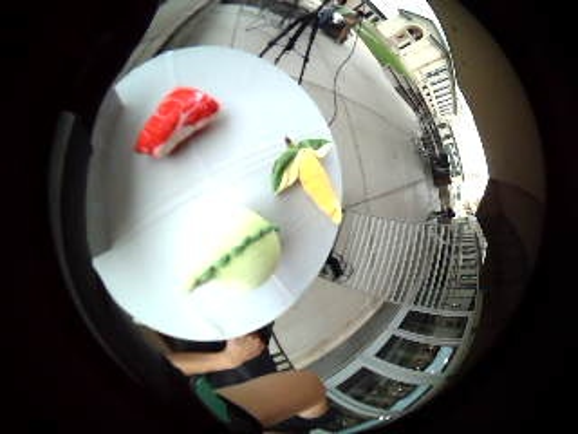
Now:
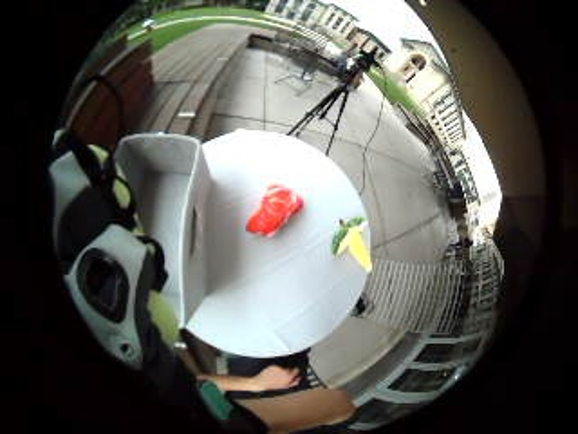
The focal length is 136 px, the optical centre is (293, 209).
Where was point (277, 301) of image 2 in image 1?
[183, 261]
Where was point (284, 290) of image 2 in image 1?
[191, 244]
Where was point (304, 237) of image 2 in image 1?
[222, 160]
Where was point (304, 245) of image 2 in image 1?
[221, 171]
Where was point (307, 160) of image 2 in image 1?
[242, 64]
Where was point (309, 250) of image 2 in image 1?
[230, 180]
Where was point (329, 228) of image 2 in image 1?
[268, 149]
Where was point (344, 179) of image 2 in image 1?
[299, 90]
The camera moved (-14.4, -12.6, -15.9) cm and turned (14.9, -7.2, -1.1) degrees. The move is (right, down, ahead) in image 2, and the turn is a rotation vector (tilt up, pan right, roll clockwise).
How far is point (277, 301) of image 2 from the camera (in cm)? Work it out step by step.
Match in image 1: (183, 261)
Lens distortion: too large to triangulate
Depth by eye ~ 36.2 cm
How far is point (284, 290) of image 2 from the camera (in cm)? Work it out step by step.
Match in image 1: (191, 244)
Lens distortion: too large to triangulate
Depth by eye ~ 37.7 cm
